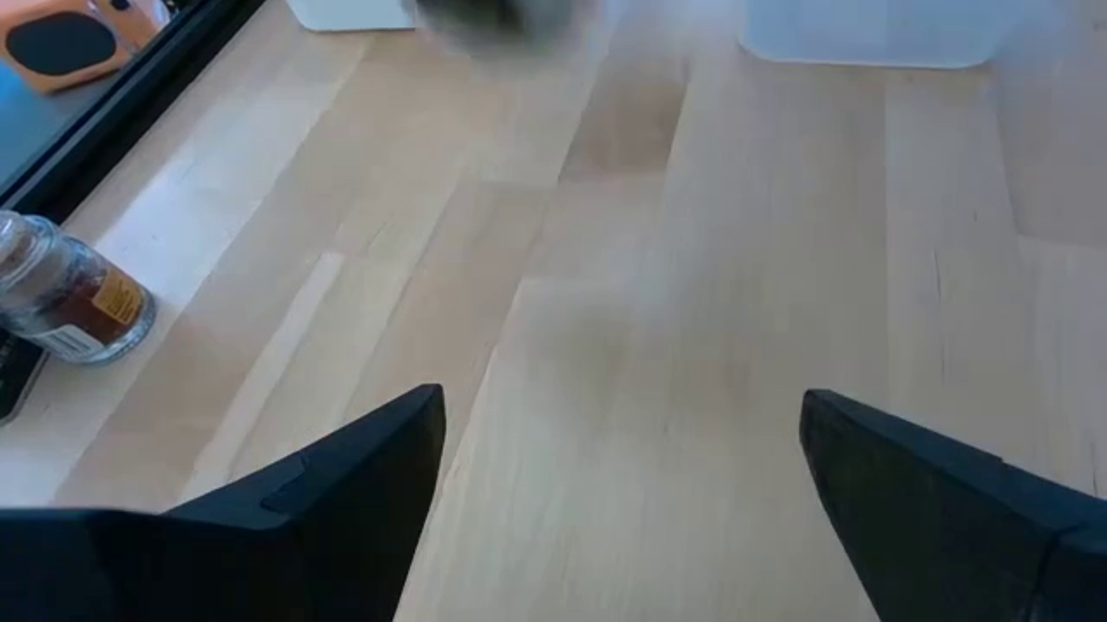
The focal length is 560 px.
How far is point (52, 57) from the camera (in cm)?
172.5
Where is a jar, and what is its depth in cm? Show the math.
Location: (78, 308)
Endpoints: (30, 340), (90, 247)
Span in pixels = √((90 − 30)² + (340 − 247)²) = 111 px
Real span ≈ 4.0 cm
Depth = focal length × real span ÷ span in pixels = 560 × 4.0 ÷ 111 = 20.2 cm
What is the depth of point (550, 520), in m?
0.18
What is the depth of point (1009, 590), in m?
0.06
